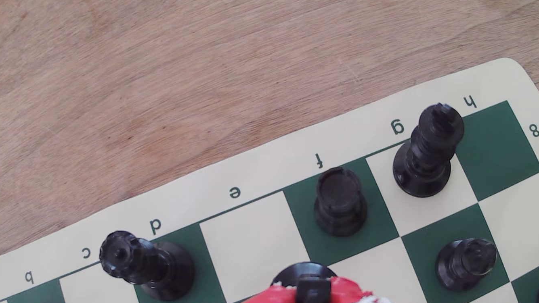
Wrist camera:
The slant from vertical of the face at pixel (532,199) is 89 deg.
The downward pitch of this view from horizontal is 69 deg.
